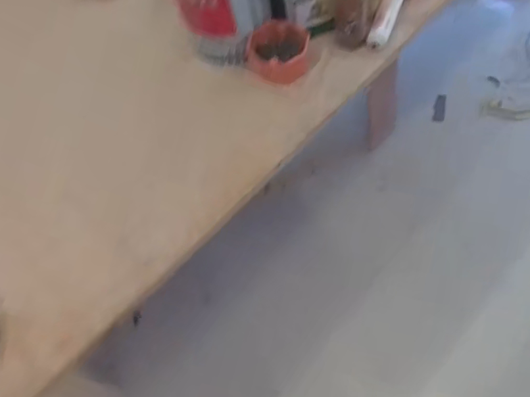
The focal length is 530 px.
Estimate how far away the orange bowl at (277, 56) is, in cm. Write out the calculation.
Endpoints: (277, 20), (277, 84)
Physical span: about 11.0 cm
Span in the image = 84 - 20 = 64 px
Distance = focal length * physical span / span in the image = 530 * 11.0 / 64 = 91.1 cm
